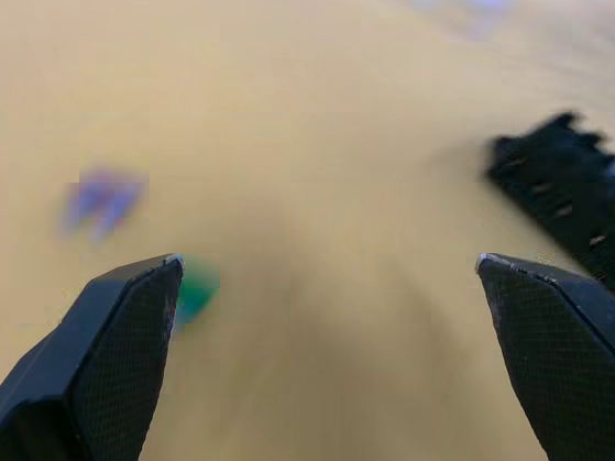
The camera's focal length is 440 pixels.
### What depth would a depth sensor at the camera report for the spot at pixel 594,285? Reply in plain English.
In camera coordinates, the spot at pixel 594,285 has a depth of 7.5 centimetres.

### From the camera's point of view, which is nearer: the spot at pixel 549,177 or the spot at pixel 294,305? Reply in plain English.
Of the spot at pixel 549,177 and the spot at pixel 294,305, the camera is closer to the spot at pixel 294,305.

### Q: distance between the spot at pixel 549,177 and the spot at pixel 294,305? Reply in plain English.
The segment joining the spot at pixel 549,177 and the spot at pixel 294,305 has a length of 13.7 centimetres.

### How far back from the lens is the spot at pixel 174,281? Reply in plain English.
From the lens, the spot at pixel 174,281 is about 9.5 centimetres away.

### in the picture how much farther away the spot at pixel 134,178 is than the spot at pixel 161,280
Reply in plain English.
The depth of the spot at pixel 134,178 exceeds that of the spot at pixel 161,280 by 6.5 centimetres.

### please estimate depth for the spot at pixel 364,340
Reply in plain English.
The depth of the spot at pixel 364,340 is 13.5 centimetres.

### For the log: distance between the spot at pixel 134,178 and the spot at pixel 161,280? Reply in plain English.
The straight-line distance between the spot at pixel 134,178 and the spot at pixel 161,280 is 7.8 centimetres.

